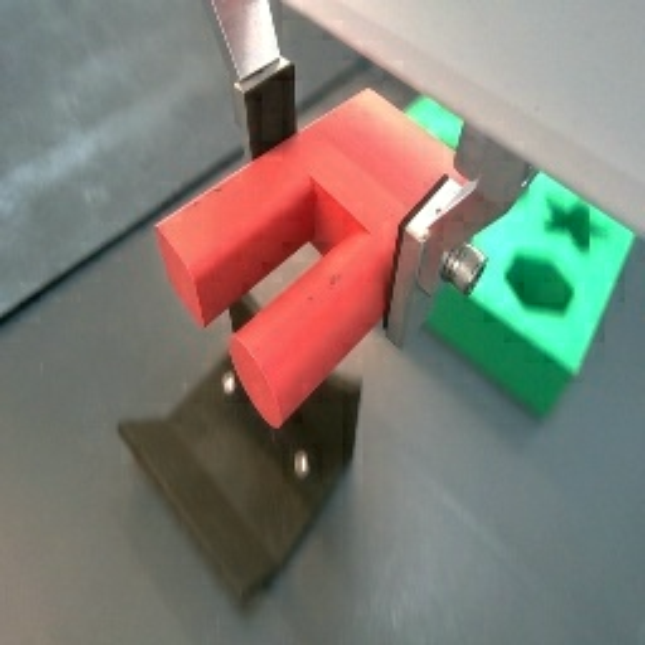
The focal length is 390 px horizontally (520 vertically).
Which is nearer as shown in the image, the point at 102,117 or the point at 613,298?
the point at 613,298

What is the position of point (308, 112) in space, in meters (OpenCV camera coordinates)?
(-0.009, -0.214, 0.531)

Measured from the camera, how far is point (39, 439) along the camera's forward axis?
0.29 metres

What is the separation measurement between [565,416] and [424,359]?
0.367 feet

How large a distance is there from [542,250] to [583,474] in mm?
135

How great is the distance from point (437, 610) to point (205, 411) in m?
0.19

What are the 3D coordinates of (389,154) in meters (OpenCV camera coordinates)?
(0.029, -0.049, 0.152)

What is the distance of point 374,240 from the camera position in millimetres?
132

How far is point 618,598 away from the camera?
24.2cm

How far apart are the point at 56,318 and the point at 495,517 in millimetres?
379

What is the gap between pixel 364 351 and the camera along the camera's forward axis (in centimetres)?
33.5

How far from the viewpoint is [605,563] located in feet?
0.83

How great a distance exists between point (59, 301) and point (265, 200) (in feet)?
1.02

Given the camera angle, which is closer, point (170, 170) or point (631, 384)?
point (631, 384)

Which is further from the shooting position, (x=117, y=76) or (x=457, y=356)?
(x=117, y=76)

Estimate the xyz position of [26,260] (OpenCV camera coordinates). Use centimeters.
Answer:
(-26.1, -4.2, 35.3)

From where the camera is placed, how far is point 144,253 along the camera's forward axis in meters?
0.39

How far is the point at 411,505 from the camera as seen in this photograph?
27.0 centimetres

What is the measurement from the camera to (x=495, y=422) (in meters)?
0.30

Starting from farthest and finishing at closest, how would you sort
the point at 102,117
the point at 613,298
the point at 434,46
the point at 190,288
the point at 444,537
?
the point at 102,117
the point at 613,298
the point at 444,537
the point at 190,288
the point at 434,46

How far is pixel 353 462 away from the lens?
28.6 cm

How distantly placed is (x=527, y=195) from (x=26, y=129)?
0.47m

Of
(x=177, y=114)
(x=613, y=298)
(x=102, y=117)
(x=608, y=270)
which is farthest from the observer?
(x=177, y=114)
